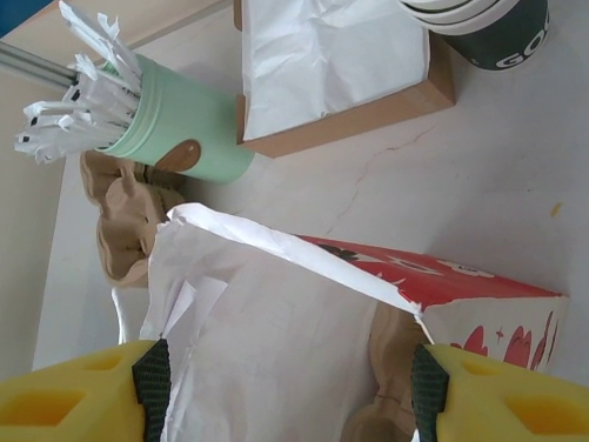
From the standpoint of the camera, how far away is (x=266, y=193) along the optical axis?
1.678 feet

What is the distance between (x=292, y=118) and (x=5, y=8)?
22.53 inches

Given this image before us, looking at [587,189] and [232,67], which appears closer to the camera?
[587,189]

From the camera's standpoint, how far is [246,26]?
1.655ft

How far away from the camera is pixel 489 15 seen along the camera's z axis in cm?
27.8

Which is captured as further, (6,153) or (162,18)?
(6,153)

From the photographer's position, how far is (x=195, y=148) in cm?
47.3

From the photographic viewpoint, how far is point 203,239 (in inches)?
7.83

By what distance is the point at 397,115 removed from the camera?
1.337 ft

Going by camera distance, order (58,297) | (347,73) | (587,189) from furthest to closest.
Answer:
1. (58,297)
2. (347,73)
3. (587,189)

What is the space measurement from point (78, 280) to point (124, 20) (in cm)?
42.1

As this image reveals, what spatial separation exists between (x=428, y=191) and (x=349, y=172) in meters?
0.083

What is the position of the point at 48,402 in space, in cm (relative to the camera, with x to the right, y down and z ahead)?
(-3.9, 2.8, 7.2)

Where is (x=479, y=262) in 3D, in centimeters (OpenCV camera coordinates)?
(14.3, 3.2, 36.1)

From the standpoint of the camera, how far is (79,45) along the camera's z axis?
0.796 metres

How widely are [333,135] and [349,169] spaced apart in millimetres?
37

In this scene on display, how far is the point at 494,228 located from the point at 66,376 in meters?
0.342

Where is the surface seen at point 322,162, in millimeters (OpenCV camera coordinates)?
(29, -59, 469)

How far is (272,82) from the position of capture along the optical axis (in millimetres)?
466

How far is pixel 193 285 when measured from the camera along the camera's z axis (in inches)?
8.25

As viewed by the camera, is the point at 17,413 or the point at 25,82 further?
the point at 25,82

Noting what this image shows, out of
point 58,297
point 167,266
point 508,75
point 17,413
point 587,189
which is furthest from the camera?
point 58,297

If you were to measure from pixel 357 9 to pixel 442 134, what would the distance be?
0.452 feet
